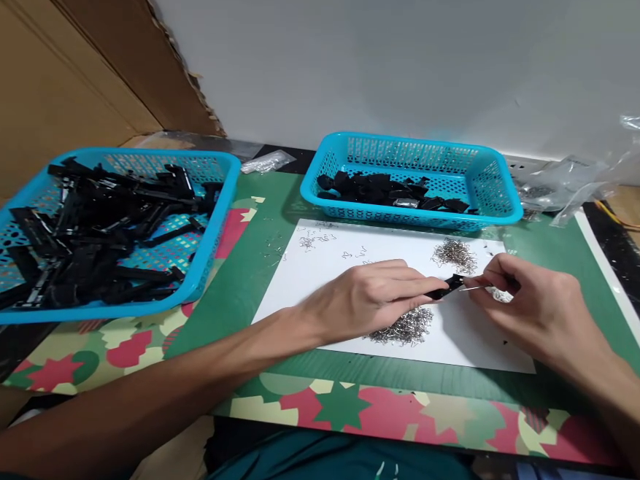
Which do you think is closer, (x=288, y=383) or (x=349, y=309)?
(x=349, y=309)

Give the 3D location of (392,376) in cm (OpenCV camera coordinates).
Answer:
(7.0, 17.7, 21.2)

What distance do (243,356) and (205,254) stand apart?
127 millimetres

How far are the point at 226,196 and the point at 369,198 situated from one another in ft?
0.554

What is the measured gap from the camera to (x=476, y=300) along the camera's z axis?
0.205 m

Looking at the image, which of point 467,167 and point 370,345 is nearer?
point 370,345

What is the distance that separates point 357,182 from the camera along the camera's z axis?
0.303 m

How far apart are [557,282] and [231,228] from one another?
36.5cm

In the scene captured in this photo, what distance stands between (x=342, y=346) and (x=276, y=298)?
100 mm

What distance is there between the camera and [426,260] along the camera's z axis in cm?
28.8

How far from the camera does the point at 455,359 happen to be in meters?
0.210

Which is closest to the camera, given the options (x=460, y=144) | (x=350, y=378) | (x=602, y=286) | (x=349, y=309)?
(x=349, y=309)

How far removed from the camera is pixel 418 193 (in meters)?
0.329

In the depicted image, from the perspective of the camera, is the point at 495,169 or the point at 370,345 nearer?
the point at 370,345

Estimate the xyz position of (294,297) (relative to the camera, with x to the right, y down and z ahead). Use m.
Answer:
(-0.026, 0.086, 0.272)

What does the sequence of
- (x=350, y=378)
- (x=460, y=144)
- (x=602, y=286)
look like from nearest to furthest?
(x=350, y=378) < (x=602, y=286) < (x=460, y=144)

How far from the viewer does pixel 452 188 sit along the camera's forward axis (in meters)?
0.372

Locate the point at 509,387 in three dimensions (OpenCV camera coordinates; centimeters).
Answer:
(18.4, 19.2, 19.1)

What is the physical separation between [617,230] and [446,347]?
0.381 metres

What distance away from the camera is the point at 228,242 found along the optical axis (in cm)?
33.2

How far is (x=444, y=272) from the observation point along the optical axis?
0.274m

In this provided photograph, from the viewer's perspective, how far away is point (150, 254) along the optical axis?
0.330 m

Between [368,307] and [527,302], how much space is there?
0.435 ft
